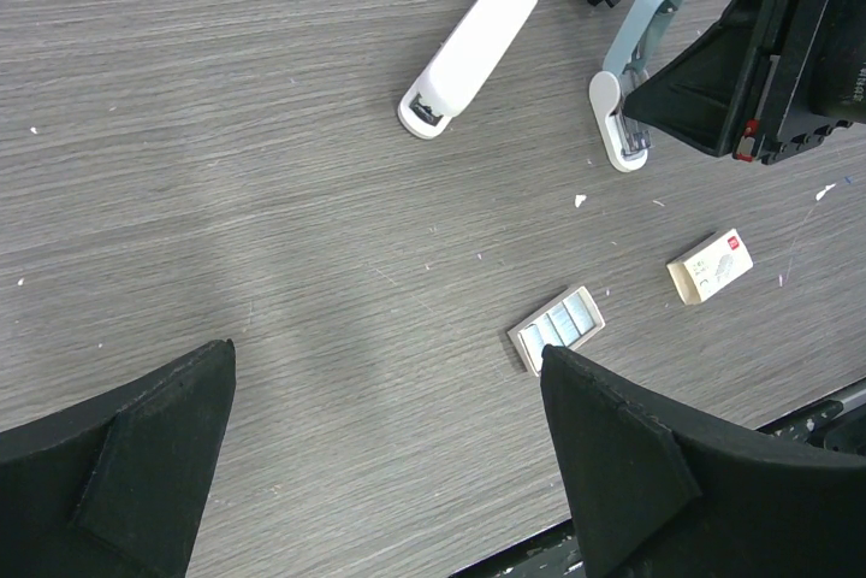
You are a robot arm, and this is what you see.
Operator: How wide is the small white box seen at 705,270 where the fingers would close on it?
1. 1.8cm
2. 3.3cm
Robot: 2. 3.3cm
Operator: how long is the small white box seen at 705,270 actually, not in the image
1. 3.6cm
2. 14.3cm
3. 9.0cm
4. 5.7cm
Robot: 4. 5.7cm
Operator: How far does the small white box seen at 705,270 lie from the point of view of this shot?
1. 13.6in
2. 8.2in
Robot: 1. 13.6in
